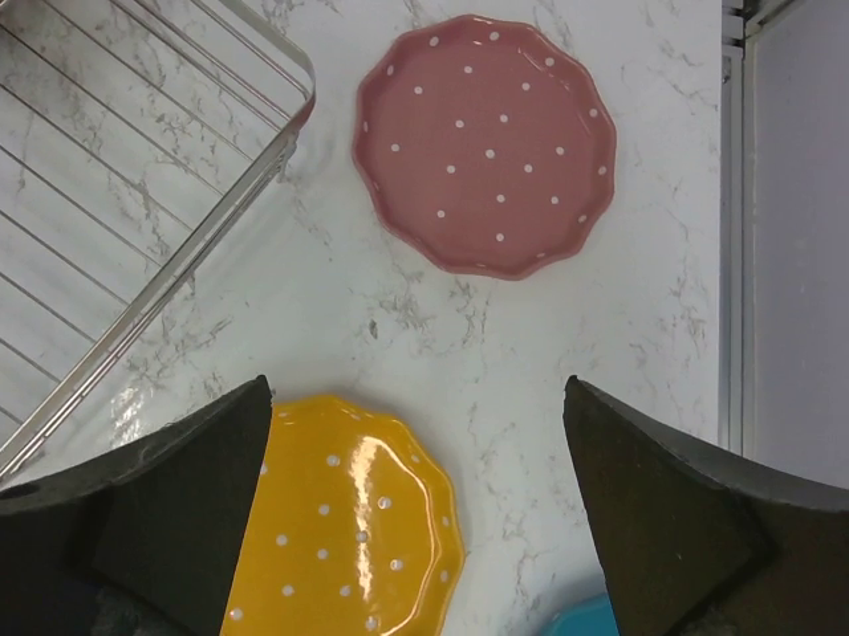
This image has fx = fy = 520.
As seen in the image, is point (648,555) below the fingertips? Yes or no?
Yes.
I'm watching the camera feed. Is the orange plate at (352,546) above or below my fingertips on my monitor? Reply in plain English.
In the picture, the orange plate at (352,546) is below the fingertips.
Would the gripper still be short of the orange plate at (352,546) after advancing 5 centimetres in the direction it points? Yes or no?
No.
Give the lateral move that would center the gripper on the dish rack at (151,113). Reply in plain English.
Looks like 18.2 centimetres left.
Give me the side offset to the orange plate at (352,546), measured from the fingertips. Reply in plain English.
4.4 centimetres left, roughly.
